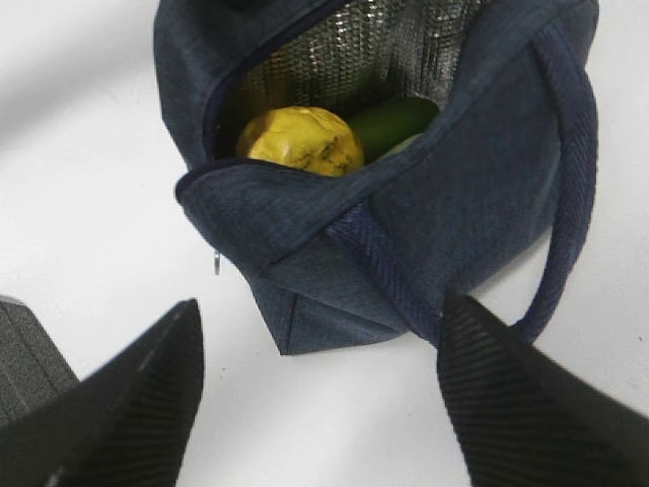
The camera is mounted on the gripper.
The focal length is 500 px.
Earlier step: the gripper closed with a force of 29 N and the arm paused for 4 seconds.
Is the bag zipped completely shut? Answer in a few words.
No, it is open.
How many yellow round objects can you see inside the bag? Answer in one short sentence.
There is one yellow round object inside the bag.
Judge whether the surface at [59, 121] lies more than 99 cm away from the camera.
no
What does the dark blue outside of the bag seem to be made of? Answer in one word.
Fabric
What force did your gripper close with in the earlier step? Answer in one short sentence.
My gripper closed with a force of 29 N.
